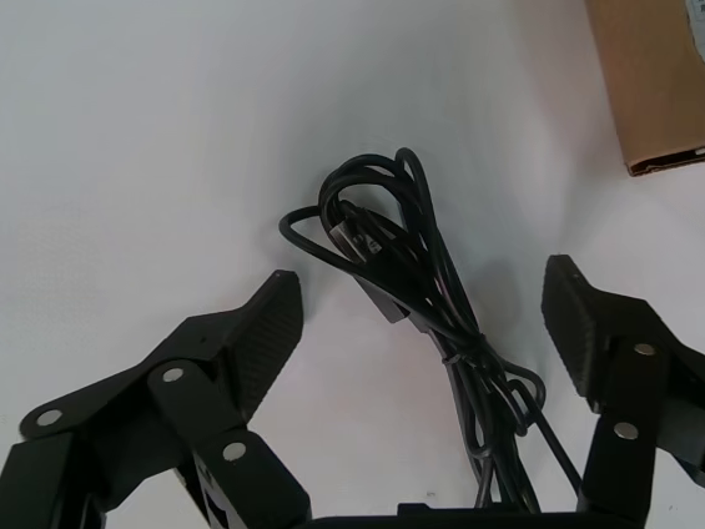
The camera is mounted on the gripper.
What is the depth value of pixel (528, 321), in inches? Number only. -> 7.1
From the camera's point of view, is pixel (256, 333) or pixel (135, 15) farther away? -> pixel (135, 15)
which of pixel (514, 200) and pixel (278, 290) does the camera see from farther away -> pixel (514, 200)
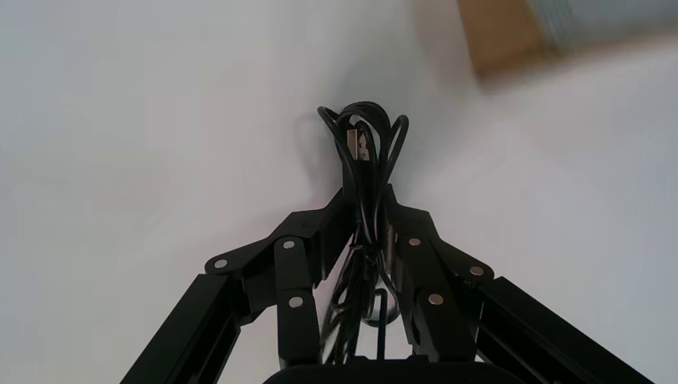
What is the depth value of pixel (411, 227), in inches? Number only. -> 4.7
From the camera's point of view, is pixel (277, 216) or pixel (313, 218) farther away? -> pixel (277, 216)
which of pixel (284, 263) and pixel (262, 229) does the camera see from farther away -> pixel (262, 229)
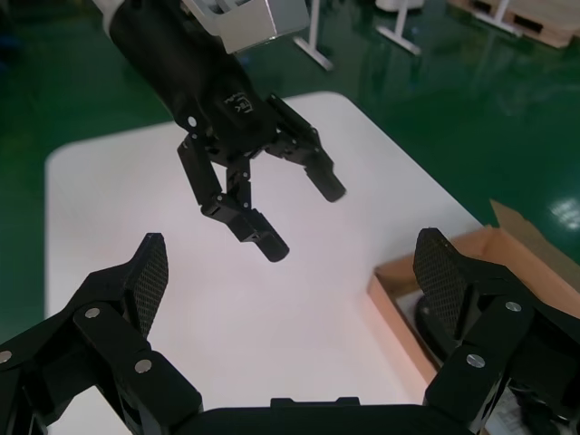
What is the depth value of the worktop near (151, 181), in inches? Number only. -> 24.3
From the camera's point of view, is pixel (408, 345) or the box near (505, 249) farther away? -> box near (505, 249)
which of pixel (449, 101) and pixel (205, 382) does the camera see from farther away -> pixel (449, 101)
